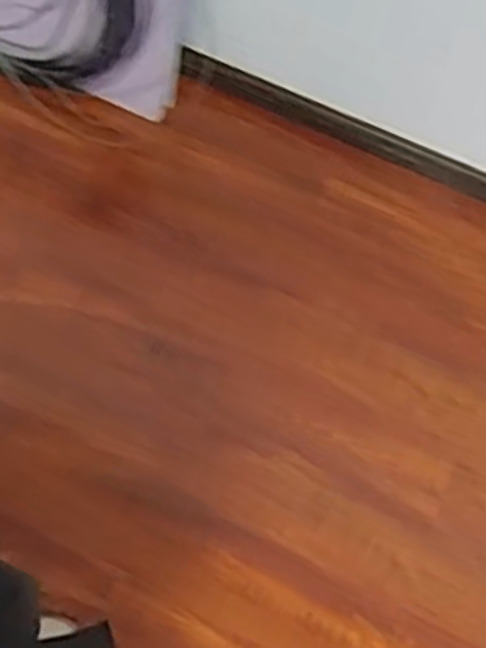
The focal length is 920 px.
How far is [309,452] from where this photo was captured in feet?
4.665

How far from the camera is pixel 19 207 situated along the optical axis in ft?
5.091

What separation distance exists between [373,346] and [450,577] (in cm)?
37.7

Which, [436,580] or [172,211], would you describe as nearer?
[436,580]

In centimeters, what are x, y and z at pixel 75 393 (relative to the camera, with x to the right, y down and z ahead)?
(-25.7, 10.6, 141.4)

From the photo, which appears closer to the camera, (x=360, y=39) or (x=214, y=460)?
(x=214, y=460)

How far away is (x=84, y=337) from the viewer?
1.456 meters

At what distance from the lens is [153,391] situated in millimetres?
1429

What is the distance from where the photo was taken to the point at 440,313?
5.047ft

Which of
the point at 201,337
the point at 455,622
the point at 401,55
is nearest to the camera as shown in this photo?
the point at 455,622

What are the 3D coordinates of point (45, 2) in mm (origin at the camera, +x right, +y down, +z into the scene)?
(-324, -529, 1517)

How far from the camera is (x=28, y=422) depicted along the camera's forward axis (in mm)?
1386

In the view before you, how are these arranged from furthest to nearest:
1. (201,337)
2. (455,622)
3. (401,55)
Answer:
1. (401,55)
2. (201,337)
3. (455,622)

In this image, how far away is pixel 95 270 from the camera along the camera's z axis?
4.968 feet

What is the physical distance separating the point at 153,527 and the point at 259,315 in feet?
1.275

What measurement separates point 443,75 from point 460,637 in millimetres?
943

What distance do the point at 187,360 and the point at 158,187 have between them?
0.324 meters

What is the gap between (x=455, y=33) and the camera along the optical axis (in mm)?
1563

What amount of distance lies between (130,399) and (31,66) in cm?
63.4

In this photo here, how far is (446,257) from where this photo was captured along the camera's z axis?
1569mm

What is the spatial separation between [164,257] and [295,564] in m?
0.540

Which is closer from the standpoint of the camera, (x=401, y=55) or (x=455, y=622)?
(x=455, y=622)

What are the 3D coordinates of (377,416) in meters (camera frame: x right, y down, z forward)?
(0.211, 0.145, 1.448)
